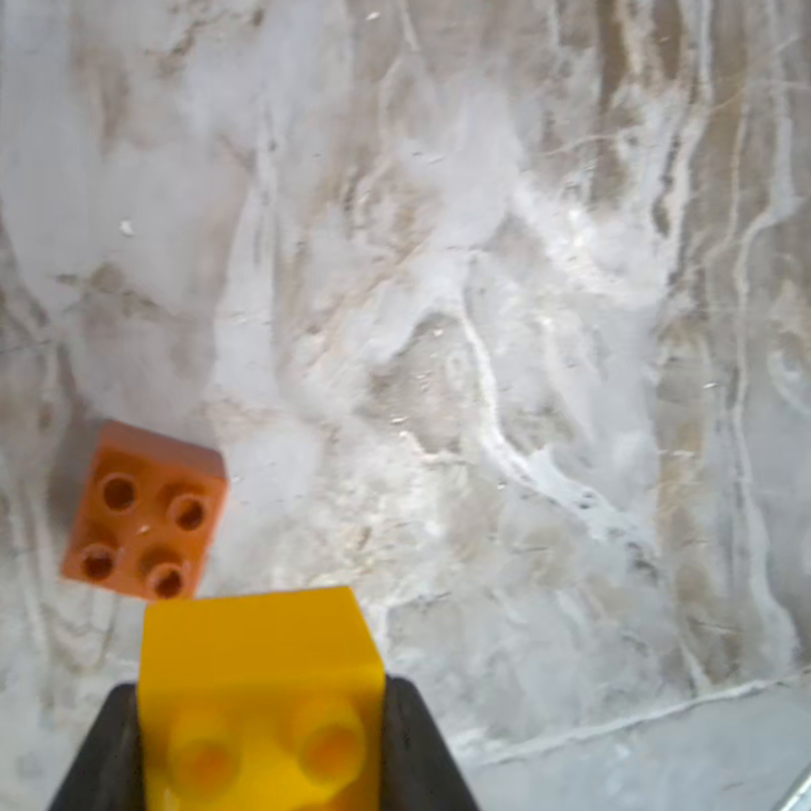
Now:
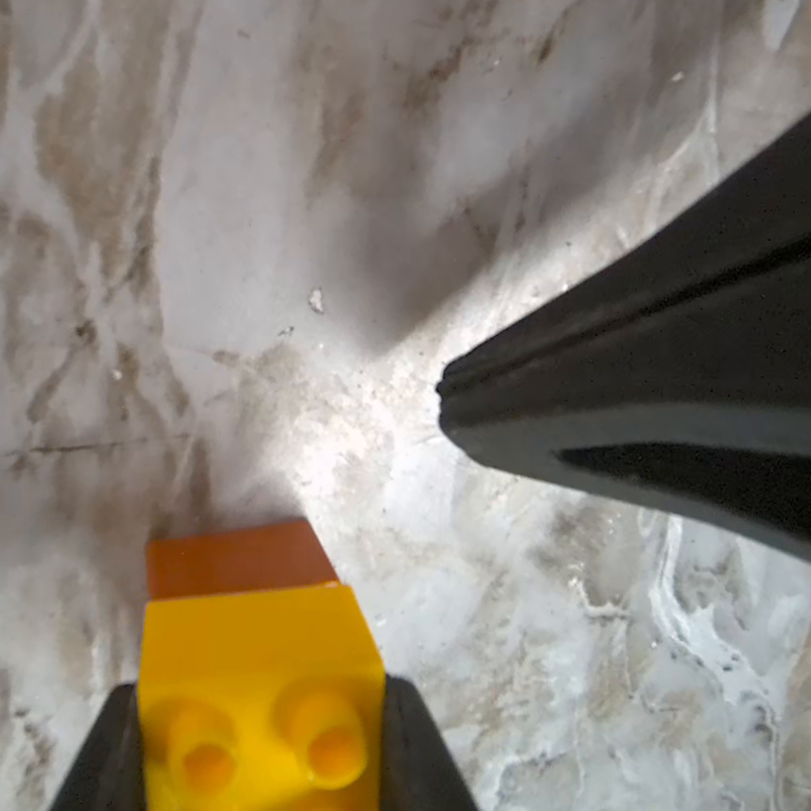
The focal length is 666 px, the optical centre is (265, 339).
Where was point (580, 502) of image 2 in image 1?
[389, 363]
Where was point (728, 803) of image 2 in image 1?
[632, 644]
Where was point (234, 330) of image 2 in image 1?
[69, 257]
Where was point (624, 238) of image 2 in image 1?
[364, 143]
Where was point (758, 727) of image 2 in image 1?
[638, 564]
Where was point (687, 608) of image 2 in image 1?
[522, 451]
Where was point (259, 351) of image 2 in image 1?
[91, 271]
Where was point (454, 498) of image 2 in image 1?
[275, 370]
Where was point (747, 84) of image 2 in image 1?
[435, 9]
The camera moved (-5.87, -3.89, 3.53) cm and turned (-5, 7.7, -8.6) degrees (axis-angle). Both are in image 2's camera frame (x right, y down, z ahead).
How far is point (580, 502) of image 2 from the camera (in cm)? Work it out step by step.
In image 1: (389, 363)
Lens distortion: small, but non-square pixels can throw off triangulation
Estimated depth ~ 14.3 cm
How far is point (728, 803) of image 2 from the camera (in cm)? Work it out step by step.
In image 1: (632, 644)
Lens distortion: small, but non-square pixels can throw off triangulation
Estimated depth ~ 18.3 cm
